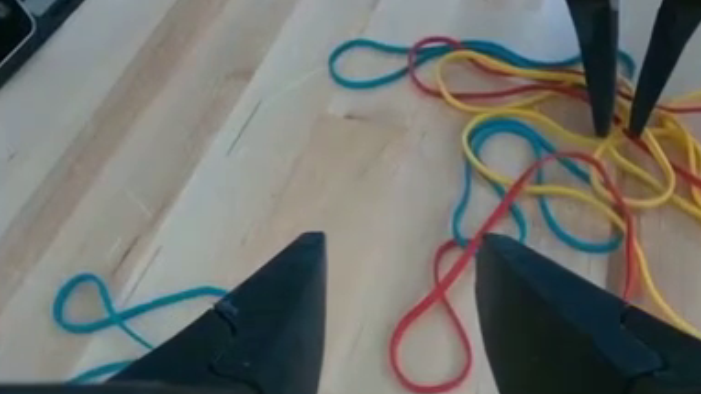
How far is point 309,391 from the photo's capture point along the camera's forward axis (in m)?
0.089

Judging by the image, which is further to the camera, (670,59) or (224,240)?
(224,240)

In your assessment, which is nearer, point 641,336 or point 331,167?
point 641,336

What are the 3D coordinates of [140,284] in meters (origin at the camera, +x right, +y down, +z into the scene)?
(-0.083, 0.035, 0.240)

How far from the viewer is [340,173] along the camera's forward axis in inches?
10.23

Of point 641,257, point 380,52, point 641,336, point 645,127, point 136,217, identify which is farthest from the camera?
point 380,52

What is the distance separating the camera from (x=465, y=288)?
220 mm

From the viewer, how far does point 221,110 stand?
0.293 meters

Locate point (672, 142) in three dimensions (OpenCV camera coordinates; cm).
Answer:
(13.2, -2.3, 24.3)

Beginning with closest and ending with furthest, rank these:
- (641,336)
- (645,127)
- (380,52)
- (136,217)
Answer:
1. (641,336)
2. (645,127)
3. (136,217)
4. (380,52)

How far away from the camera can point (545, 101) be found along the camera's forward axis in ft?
0.875

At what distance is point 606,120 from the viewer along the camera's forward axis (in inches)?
9.49

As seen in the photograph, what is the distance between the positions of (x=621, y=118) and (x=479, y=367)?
0.415 feet

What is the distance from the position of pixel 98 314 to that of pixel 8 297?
43mm

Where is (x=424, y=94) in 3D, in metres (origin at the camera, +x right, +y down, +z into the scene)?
(0.035, -0.049, 0.281)

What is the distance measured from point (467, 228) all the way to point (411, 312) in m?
0.042

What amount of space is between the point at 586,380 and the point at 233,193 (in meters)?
0.208

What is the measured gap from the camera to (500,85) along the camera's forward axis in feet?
0.908

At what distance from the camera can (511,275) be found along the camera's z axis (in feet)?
0.292

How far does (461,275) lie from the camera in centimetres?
22.3

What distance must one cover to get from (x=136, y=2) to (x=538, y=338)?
34.9cm

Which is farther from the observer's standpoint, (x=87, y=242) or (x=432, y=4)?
(x=432, y=4)

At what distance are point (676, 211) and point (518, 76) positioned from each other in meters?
0.093
